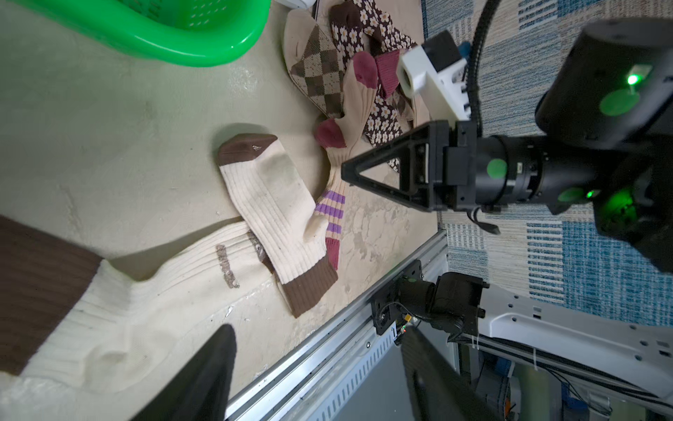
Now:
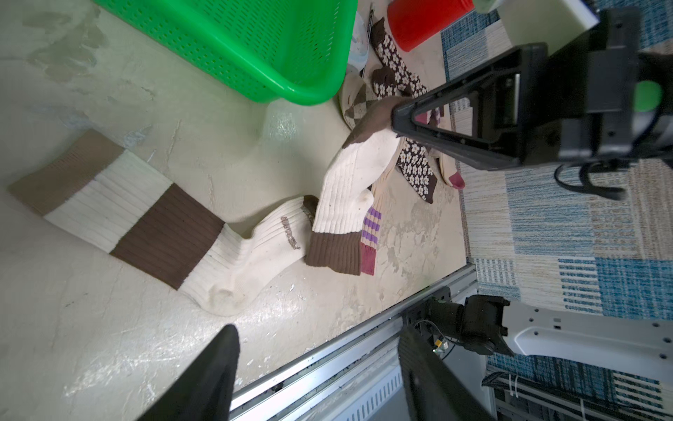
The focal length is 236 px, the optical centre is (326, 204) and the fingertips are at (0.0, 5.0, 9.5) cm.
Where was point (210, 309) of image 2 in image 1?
[84, 386]
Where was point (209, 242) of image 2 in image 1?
[76, 291]
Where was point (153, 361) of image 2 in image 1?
out of view
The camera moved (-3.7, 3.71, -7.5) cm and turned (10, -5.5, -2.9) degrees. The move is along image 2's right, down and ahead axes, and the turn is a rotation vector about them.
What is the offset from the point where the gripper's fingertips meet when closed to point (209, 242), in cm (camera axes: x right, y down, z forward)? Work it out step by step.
In image 1: (76, 291)
Lens distortion: small
Corrected for the turn = (76, 291) rotated by (-10, 5.5, 2.9) degrees = (99, 318)
Shift in x = 99 - 209 = -110 px
Pixels from centre = 99 - 326 = -227 px
Depth = (focal length * move right - pixels from centre * move ahead) / shift = (236 * (-3.7) - (-227) * (-7.5)) / (-110) = (-873.2 - 1702.5) / (-110) = -2575.7 / (-110) = 23.4 cm
Right of the camera ~ -11.6 cm
Down from the camera ~ 3.6 cm
From the fingertips = (right, down, depth) - fingertips = (-11.6, 3.6, 23.4) - (0.0, 5.0, 9.5) = (-11.6, -1.4, 13.9) cm
If I closed now, would that point be between the fingertips? no
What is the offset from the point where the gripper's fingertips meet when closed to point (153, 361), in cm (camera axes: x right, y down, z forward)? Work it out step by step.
In image 1: out of view, so can't triangulate
Depth by eye ~ 20.5 cm
Right of the camera ~ -15.0 cm
Down from the camera ~ 12.8 cm
From the fingertips = (right, down, depth) - fingertips = (-15.0, 12.8, 20.5) - (0.0, 5.0, 9.5) = (-15.0, 7.8, 11.0) cm
If I closed now, would that point be between the fingertips? no
